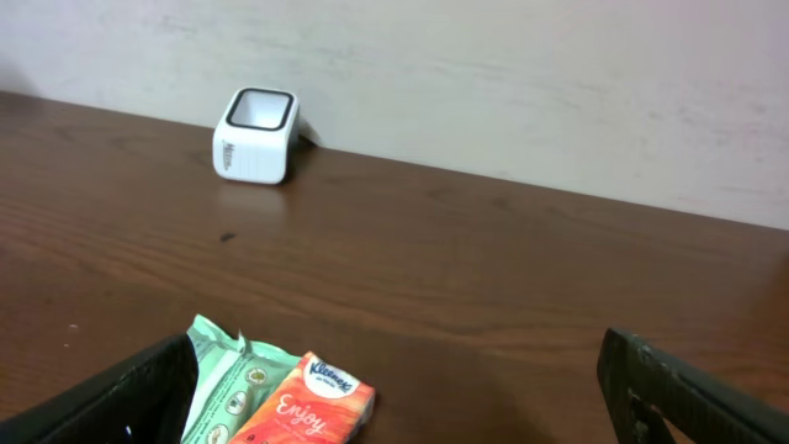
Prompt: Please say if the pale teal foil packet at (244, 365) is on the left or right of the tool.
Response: left

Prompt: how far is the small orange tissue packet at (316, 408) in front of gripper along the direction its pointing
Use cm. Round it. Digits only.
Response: 8

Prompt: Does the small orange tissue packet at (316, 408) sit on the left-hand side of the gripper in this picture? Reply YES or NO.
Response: YES.

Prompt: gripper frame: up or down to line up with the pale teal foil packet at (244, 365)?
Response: down

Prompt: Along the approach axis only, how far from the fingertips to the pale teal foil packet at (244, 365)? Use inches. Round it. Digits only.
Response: 4

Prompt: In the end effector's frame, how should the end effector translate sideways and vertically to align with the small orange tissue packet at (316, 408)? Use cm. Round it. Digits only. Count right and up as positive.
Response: -4, -11

